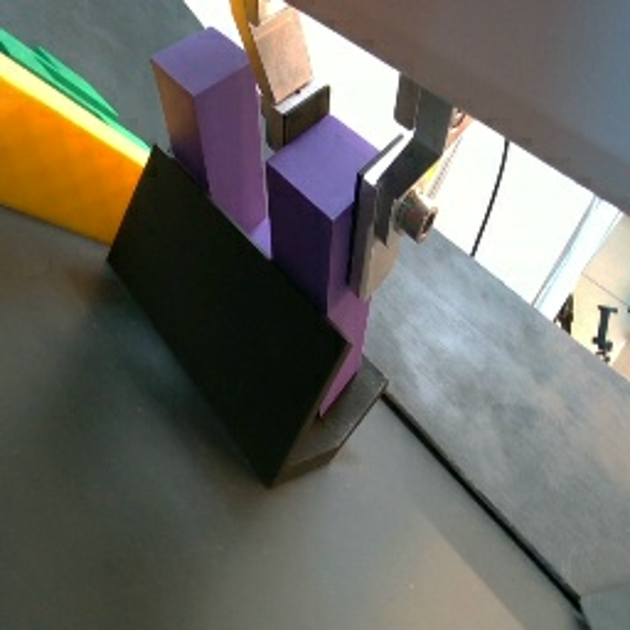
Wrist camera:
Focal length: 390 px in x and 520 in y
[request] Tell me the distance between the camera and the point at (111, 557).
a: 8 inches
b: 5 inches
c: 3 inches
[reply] c: 3 inches
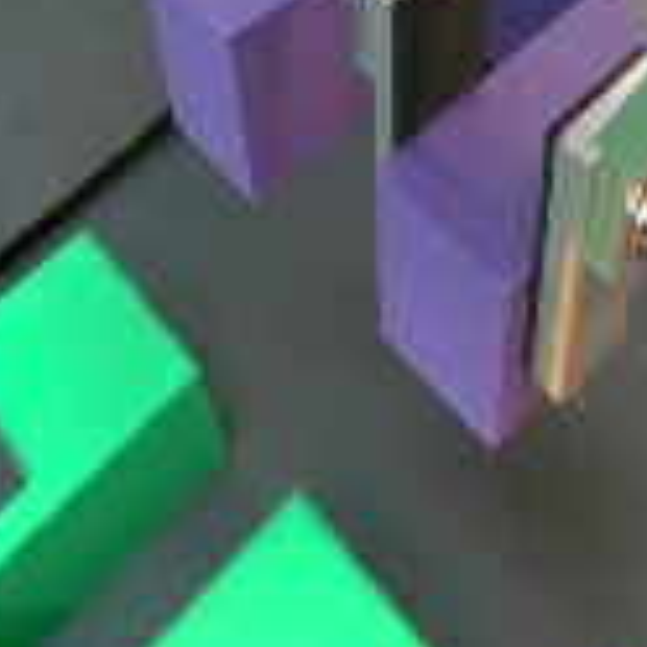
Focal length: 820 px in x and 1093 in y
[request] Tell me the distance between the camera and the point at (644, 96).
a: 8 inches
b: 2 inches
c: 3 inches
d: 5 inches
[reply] d: 5 inches
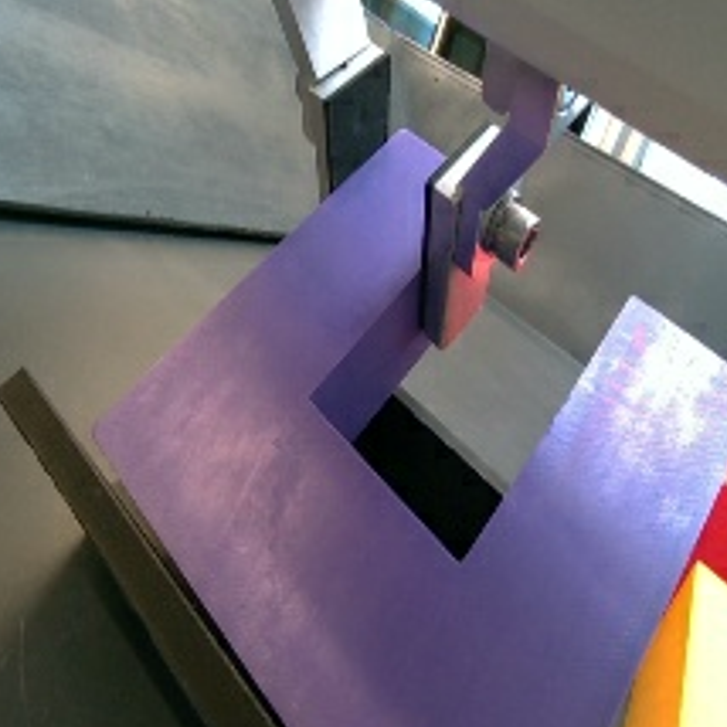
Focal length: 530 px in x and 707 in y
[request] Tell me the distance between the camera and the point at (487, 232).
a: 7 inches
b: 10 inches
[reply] a: 7 inches
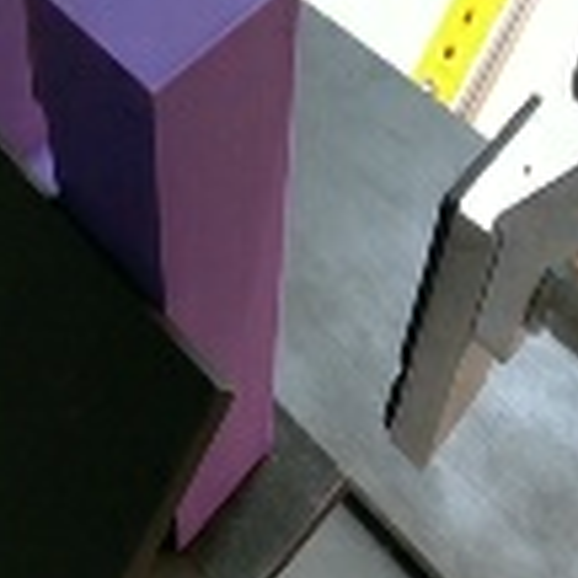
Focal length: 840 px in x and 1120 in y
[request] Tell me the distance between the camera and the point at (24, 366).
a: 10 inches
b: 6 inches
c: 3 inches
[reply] b: 6 inches
